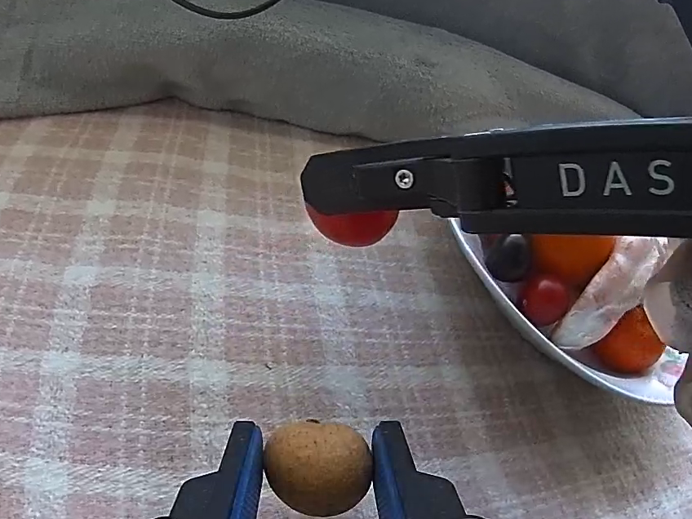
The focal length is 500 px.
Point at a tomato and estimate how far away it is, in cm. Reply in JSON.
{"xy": [352, 230], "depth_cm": 15.4}
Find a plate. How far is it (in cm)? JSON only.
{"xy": [660, 392], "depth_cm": 18.7}
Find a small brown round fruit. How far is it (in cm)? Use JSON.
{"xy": [316, 465], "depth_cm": 11.1}
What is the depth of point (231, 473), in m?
0.098
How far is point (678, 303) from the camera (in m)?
0.103
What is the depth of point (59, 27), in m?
0.209
